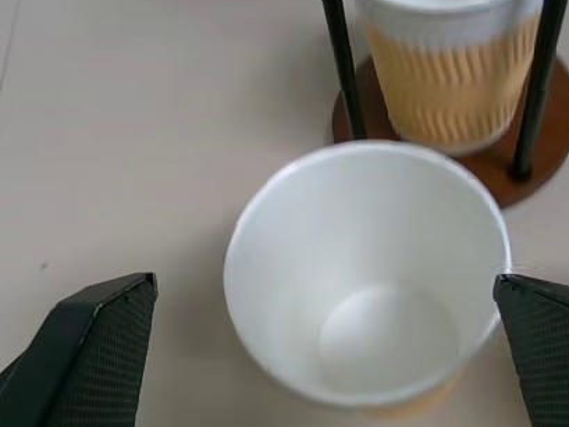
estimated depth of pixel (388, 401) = 13 cm
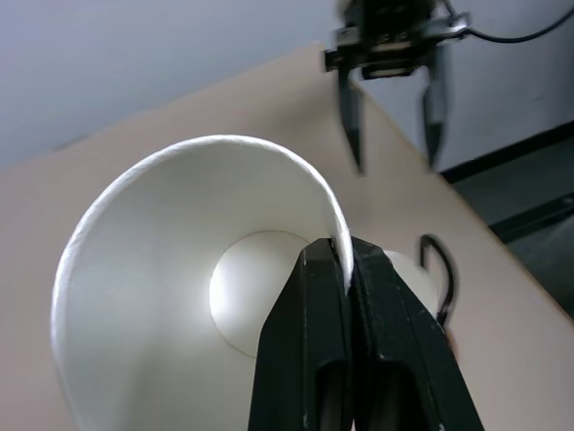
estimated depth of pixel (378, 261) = 7 cm
